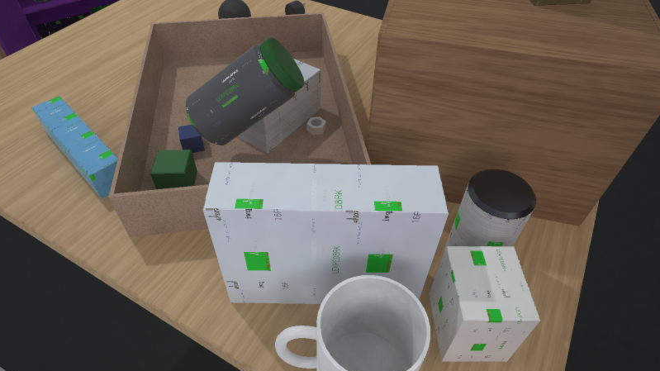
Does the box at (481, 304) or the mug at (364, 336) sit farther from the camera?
mug
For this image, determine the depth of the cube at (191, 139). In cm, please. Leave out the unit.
62.0
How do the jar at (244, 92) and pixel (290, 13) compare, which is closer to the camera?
jar at (244, 92)
